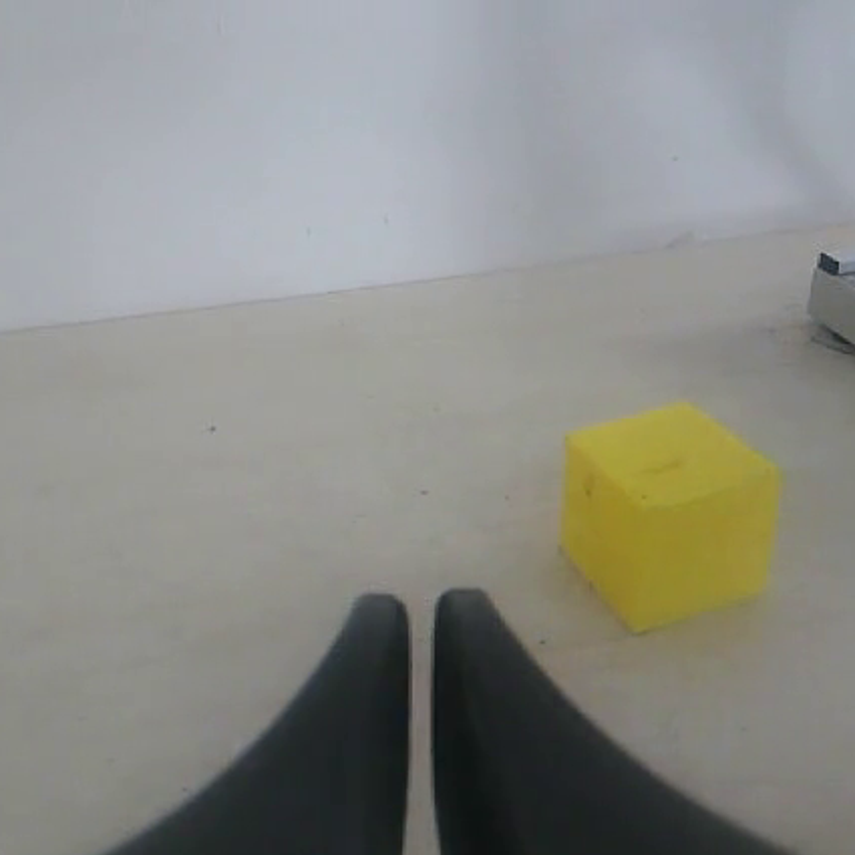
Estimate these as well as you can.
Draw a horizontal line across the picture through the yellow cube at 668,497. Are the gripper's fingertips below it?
Yes

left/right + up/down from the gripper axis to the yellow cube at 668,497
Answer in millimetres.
Right 100 millimetres, down 78 millimetres

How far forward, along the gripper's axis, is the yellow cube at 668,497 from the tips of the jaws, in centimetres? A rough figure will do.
23 centimetres

